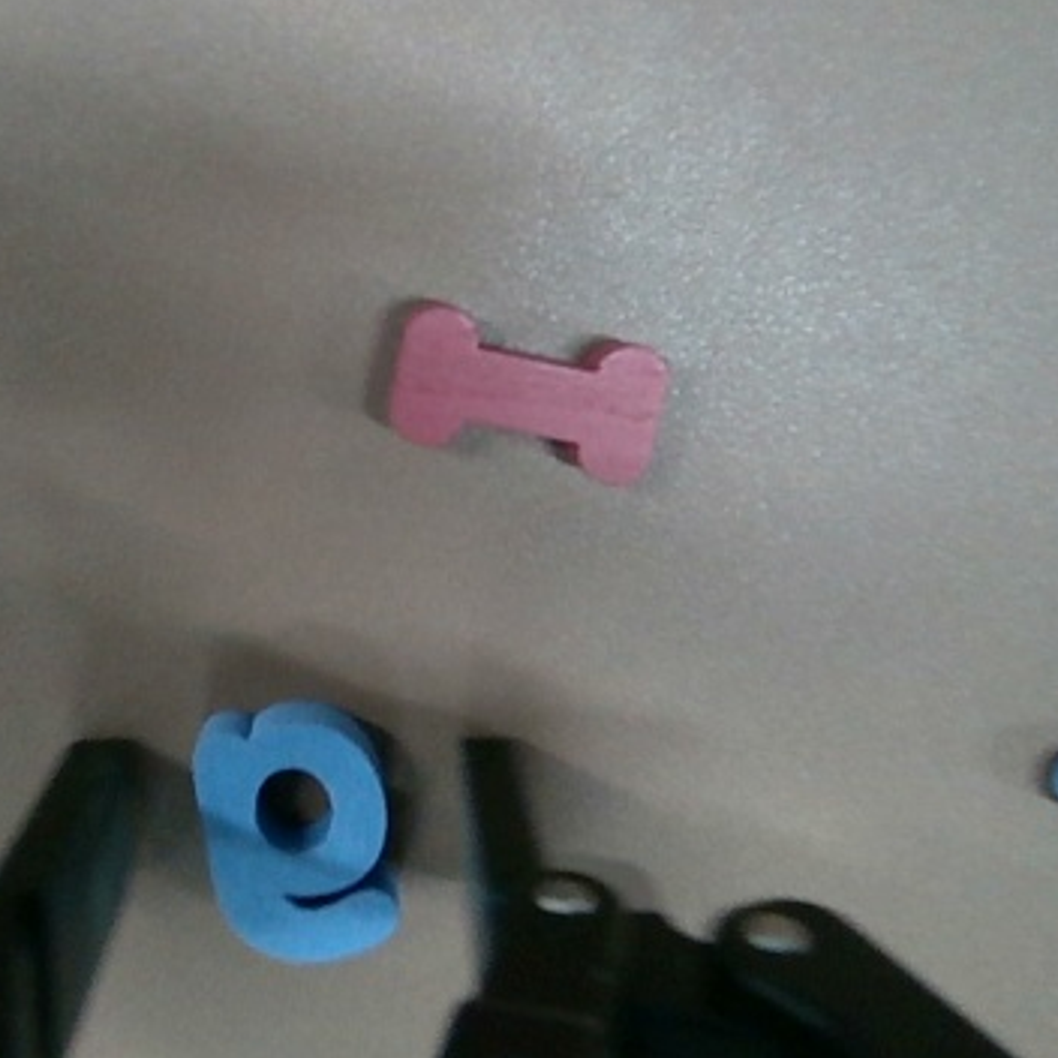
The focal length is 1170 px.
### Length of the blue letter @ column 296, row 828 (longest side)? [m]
close to 0.034m

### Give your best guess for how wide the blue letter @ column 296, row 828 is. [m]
Around 0.024m across.

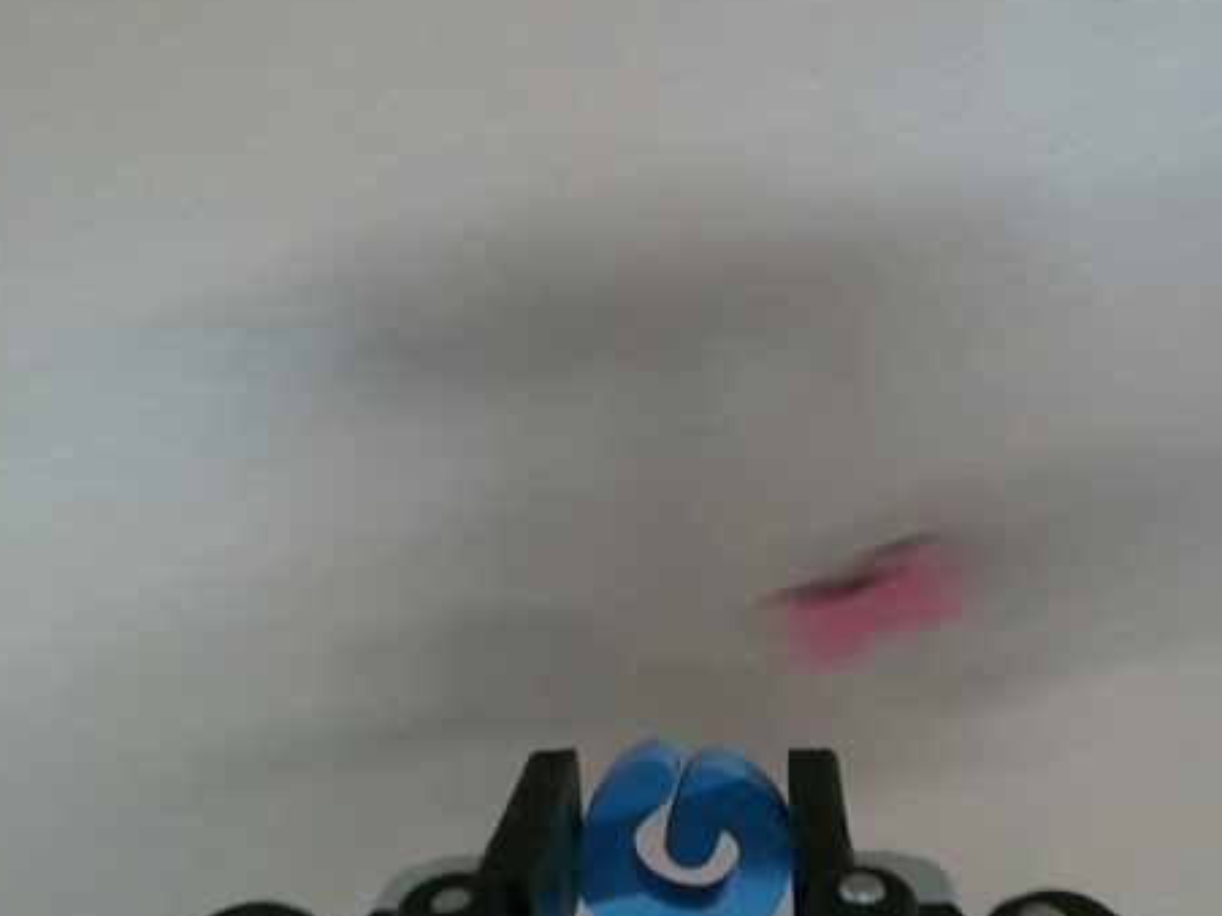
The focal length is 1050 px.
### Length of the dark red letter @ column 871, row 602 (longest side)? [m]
close to 0.037m

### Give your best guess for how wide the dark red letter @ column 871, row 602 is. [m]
Around 0.016m across.

